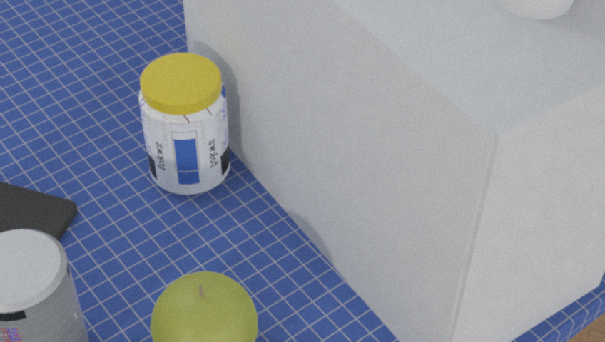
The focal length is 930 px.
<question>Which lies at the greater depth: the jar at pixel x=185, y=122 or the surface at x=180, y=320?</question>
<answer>jar at pixel x=185, y=122</answer>
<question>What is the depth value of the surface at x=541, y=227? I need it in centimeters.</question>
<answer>63.3</answer>
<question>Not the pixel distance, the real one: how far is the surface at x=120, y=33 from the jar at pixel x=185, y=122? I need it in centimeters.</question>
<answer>27.7</answer>
